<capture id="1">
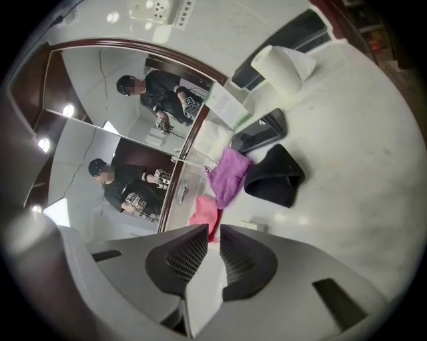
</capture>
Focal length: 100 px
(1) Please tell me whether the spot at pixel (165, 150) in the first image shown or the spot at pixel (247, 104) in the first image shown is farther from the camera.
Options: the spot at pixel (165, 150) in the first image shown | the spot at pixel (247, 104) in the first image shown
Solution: the spot at pixel (165, 150) in the first image shown
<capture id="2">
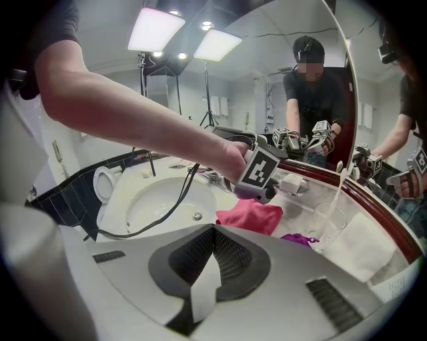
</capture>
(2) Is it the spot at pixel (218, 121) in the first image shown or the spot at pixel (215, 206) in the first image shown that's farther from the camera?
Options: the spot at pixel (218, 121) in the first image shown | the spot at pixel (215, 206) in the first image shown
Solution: the spot at pixel (218, 121) in the first image shown
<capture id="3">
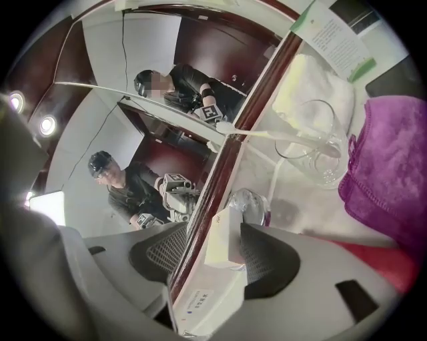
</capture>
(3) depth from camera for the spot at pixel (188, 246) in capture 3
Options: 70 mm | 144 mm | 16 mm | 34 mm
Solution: 144 mm
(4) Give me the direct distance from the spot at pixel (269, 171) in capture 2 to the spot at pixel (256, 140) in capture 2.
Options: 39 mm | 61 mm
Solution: 61 mm
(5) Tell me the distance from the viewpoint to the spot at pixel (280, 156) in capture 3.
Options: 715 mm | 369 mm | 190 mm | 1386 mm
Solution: 190 mm
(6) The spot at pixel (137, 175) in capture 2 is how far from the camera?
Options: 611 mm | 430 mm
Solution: 611 mm
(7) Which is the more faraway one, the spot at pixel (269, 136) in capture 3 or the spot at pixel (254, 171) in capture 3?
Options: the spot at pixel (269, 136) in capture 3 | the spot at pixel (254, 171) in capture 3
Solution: the spot at pixel (254, 171) in capture 3
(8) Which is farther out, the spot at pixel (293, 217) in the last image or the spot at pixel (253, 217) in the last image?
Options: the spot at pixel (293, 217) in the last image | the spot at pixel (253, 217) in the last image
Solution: the spot at pixel (293, 217) in the last image
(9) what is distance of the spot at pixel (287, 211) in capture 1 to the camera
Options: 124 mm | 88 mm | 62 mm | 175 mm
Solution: 124 mm
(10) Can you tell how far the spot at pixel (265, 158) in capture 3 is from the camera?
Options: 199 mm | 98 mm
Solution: 199 mm
